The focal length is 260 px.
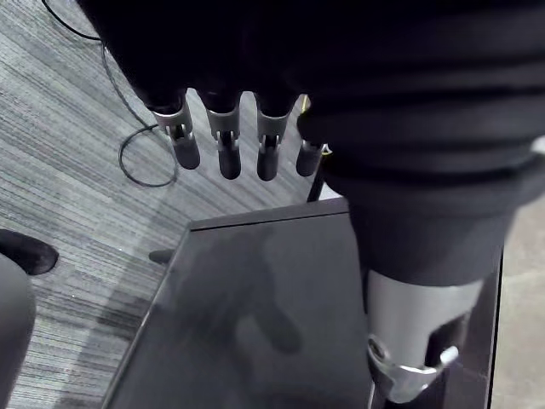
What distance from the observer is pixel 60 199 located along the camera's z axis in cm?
50.7

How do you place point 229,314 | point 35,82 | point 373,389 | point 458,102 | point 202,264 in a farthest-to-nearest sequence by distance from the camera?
point 35,82 → point 202,264 → point 229,314 → point 373,389 → point 458,102

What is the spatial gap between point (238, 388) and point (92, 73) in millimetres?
661

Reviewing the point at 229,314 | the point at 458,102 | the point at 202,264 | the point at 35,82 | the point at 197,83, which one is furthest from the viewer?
the point at 35,82

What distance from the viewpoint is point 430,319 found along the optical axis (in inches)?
2.43

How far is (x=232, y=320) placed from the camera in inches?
9.71

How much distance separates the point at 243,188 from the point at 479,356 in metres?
0.724

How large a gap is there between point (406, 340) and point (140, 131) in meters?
0.682

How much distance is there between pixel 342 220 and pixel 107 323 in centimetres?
59.8

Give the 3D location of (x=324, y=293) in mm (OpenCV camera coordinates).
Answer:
(33, 58, 185)

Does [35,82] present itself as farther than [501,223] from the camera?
Yes

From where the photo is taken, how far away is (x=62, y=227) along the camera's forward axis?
510 millimetres

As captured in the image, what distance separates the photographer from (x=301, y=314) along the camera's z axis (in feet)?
0.624

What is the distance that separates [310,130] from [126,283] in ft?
2.146

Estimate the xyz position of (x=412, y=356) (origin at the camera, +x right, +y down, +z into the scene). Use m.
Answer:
(0.036, 0.038, 0.068)

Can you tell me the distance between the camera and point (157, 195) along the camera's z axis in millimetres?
627

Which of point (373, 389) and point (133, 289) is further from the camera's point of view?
point (133, 289)

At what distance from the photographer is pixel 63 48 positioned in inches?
20.11

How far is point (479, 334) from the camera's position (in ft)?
0.361

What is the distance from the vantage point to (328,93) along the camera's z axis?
0.053m

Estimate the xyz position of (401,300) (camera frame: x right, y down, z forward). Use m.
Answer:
(0.030, 0.021, 0.062)

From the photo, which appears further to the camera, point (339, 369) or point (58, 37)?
point (58, 37)

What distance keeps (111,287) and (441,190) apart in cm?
67.1
